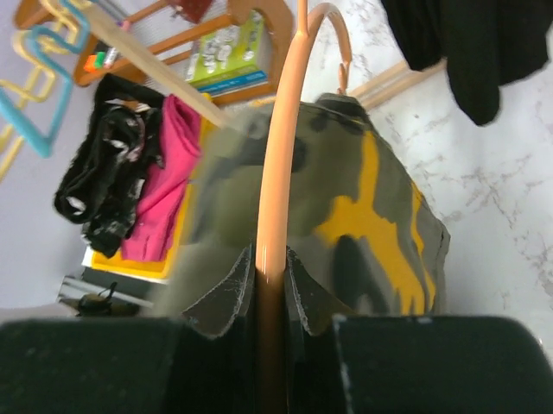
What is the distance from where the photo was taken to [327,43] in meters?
0.63

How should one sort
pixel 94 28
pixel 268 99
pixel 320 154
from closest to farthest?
pixel 320 154
pixel 94 28
pixel 268 99

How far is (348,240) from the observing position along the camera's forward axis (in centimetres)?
18.2

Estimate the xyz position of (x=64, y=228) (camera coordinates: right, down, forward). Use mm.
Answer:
(-537, 52, 853)

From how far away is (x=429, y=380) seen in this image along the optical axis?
0.099 ft

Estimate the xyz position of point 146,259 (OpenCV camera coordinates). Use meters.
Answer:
(-0.219, 0.088, 0.574)

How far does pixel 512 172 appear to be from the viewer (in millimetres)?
401

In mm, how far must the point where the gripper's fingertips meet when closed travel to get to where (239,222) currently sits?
29

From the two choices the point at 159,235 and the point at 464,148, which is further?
the point at 159,235

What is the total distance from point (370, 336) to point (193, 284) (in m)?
0.13

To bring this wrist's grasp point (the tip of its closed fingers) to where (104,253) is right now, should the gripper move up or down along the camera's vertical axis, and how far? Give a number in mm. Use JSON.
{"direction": "down", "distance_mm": 66}

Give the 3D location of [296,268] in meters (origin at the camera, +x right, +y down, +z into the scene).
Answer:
(0.007, 0.021, 0.115)

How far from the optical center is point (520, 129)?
410 millimetres

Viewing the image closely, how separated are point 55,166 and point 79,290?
0.31m

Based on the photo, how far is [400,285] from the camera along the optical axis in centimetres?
19.8

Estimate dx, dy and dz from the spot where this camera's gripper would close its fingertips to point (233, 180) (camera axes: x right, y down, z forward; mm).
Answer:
(-20, -35, 33)

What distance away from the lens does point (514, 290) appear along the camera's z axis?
0.36 meters

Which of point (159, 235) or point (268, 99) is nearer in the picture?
point (159, 235)

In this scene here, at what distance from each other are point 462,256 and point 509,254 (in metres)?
0.05

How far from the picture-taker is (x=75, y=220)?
1.825 feet

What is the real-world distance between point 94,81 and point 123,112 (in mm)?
371

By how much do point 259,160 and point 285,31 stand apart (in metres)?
0.57

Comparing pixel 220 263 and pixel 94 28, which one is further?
pixel 94 28

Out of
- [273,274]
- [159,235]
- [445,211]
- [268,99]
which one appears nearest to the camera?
[273,274]

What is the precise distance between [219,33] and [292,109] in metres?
0.67

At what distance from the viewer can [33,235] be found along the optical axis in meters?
0.80

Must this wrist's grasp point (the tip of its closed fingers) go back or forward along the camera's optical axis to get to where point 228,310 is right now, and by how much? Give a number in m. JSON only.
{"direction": "back", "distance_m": 0.068}
